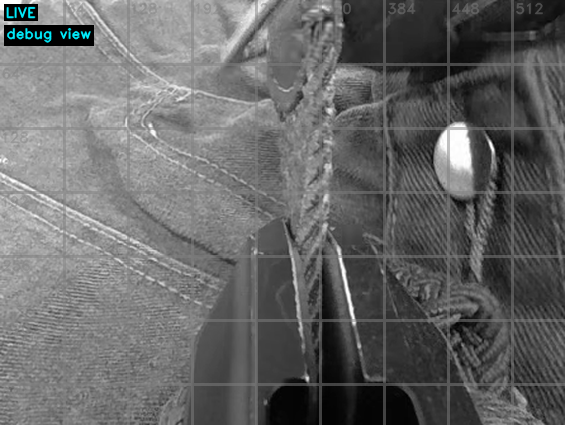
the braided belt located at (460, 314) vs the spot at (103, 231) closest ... The braided belt located at (460, 314).
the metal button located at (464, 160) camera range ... 12 cm.
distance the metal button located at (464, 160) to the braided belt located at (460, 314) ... 4 cm.
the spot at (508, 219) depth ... 11 cm.
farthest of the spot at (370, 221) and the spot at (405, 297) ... The spot at (370, 221).
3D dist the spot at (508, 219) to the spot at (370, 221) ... 3 cm.
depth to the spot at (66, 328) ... 13 cm.
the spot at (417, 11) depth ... 10 cm.
